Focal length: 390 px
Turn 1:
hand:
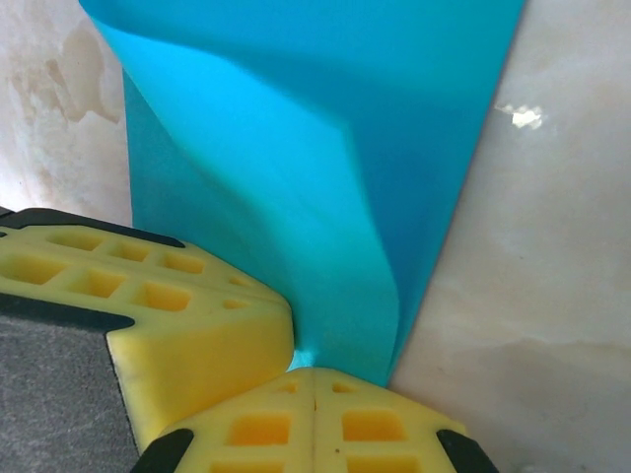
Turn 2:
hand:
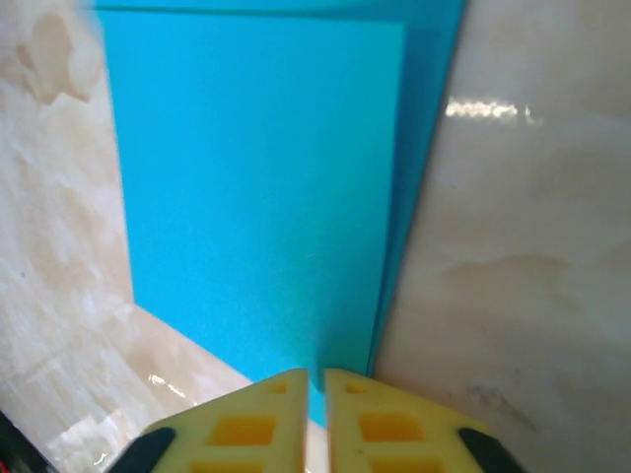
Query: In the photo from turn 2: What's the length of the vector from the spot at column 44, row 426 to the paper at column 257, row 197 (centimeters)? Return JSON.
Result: {"result_cm": 28.6}
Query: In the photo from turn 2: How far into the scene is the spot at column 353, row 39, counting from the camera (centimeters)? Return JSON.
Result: {"result_cm": 6.6}
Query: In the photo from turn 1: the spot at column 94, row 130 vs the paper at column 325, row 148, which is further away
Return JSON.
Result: {"result": "spot at column 94, row 130"}
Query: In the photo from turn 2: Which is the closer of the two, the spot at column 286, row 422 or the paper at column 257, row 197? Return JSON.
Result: {"result": "spot at column 286, row 422"}
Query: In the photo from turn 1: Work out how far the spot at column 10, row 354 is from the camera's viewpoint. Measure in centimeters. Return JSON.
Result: {"result_cm": 6.0}
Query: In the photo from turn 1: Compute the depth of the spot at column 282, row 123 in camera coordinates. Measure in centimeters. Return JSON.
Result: {"result_cm": 7.6}
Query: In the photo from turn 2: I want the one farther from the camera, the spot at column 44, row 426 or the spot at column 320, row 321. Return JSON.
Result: {"result": "spot at column 44, row 426"}
